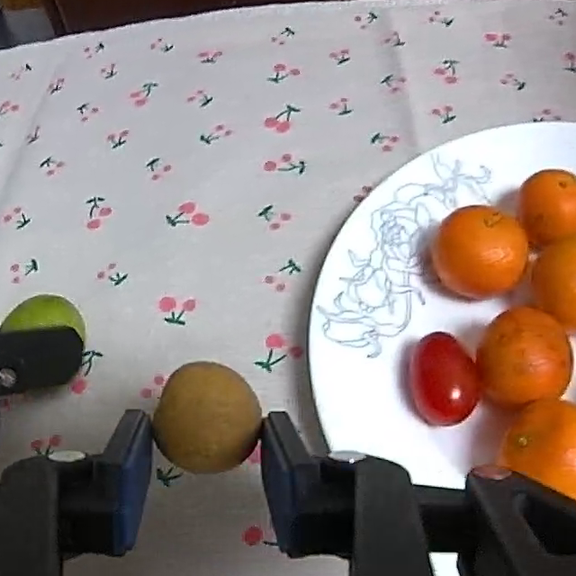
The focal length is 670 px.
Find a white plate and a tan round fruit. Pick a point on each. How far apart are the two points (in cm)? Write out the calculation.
White plate: at (383, 311), depth ≈ 21.8 cm
Tan round fruit: at (209, 409), depth ≈ 14.1 cm
Gap in the image plane ≈ 6.1 cm
Depth gap = 21.8 - 14.1 = 7.7 cm
Distance = √(gap in the image plane² + depth gap²) = √(6.1² + 7.7²) = 9.8 cm
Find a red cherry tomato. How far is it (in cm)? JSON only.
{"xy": [444, 381], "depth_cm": 18.5}
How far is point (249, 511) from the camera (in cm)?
19.5
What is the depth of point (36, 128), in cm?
34.0
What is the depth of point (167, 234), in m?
0.275
